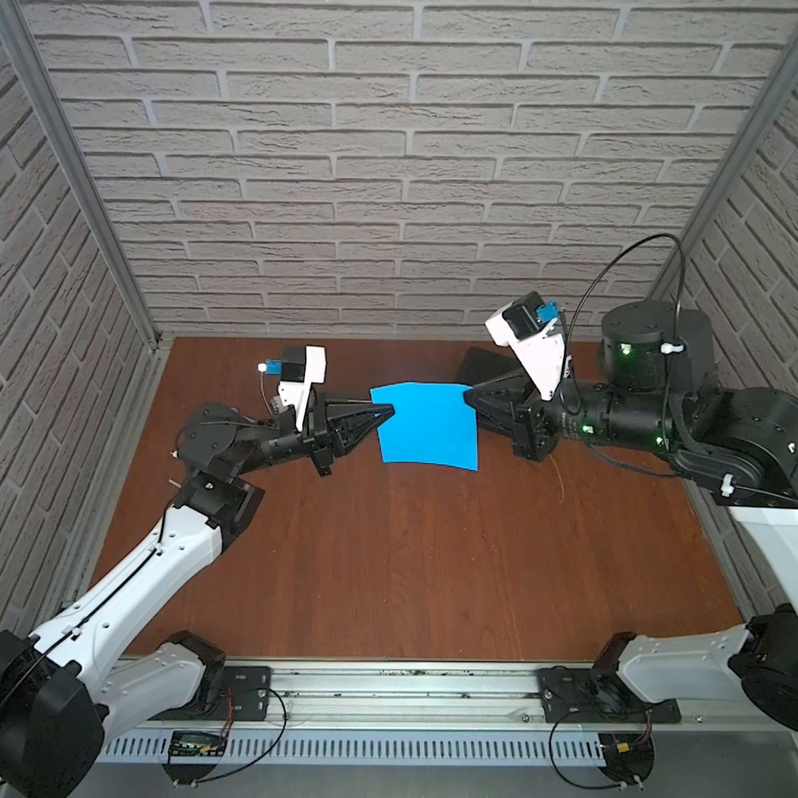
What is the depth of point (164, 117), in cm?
87.1
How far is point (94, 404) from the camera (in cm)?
102.3
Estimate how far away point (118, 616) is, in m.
0.445
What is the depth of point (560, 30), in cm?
77.0
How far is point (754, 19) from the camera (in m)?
0.760
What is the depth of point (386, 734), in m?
0.731
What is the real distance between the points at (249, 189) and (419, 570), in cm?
77.5
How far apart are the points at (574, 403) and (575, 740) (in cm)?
57.5
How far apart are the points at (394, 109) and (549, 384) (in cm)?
62.4
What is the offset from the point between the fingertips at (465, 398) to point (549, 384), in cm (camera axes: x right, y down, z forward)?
6.1, -1.5, -8.2
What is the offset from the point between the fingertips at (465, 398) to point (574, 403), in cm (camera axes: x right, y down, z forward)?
7.6, 0.3, -10.6
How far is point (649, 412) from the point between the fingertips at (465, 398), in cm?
18.8
